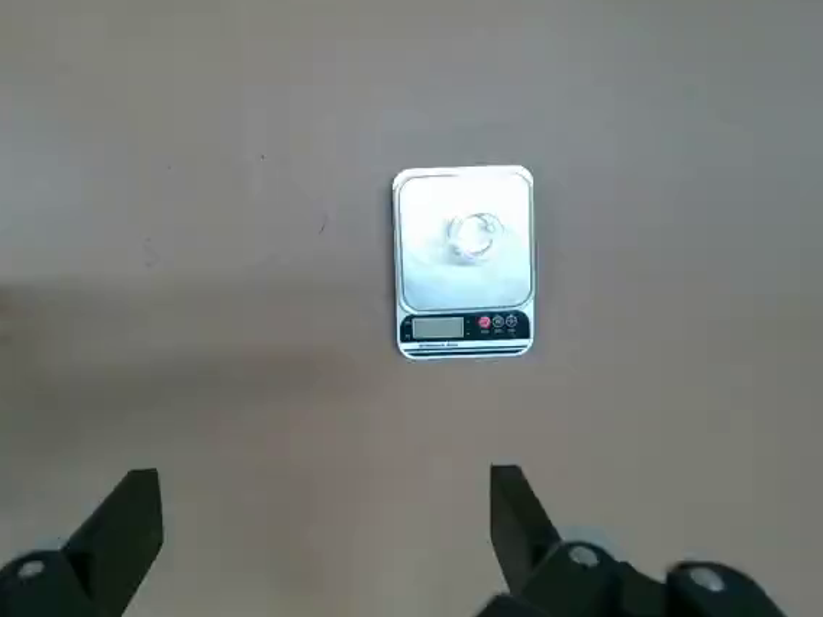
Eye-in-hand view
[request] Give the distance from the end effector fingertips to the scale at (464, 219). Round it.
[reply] Roughly 18 inches.
